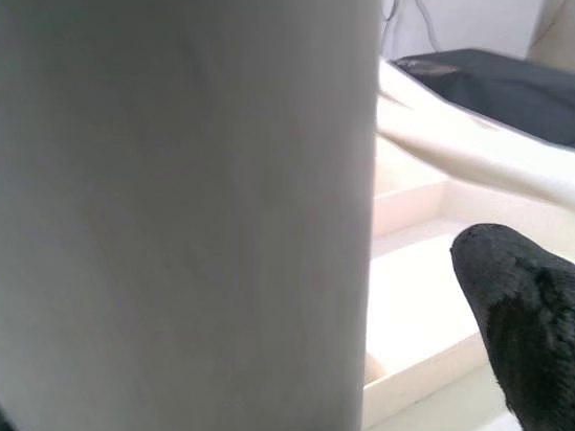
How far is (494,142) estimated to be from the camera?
1.238 ft

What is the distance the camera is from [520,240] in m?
0.083

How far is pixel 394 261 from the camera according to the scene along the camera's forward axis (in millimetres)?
265

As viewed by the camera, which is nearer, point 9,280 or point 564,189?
point 9,280

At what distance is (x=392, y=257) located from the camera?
10.51 inches

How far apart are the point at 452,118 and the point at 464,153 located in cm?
4.2

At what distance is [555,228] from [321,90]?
1.094 feet

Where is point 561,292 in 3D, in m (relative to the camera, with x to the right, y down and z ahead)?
(0.042, 0.012, 0.065)

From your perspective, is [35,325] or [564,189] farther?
[564,189]

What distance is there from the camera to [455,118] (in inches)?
16.11

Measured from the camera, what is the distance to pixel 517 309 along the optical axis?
0.070 m

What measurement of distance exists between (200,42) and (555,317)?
0.063 metres

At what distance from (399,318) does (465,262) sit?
14.8 cm

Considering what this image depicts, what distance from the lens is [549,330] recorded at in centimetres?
6.3

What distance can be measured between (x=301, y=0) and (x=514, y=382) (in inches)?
2.68

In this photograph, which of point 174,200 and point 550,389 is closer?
point 174,200

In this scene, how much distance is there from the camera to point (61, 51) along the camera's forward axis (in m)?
0.032

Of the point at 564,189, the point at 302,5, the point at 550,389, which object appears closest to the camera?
the point at 302,5

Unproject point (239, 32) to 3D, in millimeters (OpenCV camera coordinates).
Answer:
(-4, -15, 34)

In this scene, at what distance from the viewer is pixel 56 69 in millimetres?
32

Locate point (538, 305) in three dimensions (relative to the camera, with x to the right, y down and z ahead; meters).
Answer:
(0.039, 0.014, 0.066)

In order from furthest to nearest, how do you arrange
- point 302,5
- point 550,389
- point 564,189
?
point 564,189 > point 550,389 > point 302,5
